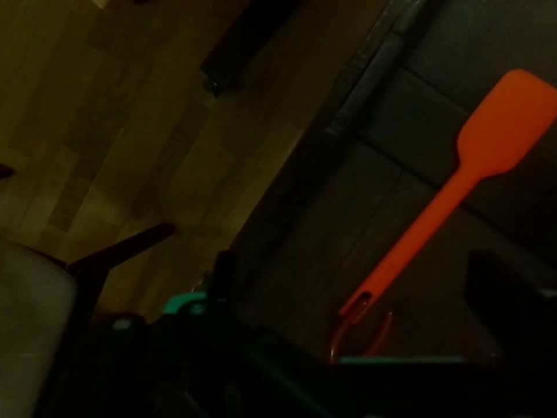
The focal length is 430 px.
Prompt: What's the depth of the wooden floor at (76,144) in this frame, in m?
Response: 1.177 m

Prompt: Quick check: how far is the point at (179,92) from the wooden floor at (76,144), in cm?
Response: 32.5 cm

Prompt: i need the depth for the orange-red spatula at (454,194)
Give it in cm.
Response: 37.5 cm

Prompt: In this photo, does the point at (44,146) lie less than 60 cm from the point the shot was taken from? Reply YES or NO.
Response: NO

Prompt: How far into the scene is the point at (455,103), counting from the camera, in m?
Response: 0.368 m

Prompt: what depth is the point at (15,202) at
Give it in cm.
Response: 121.9 cm

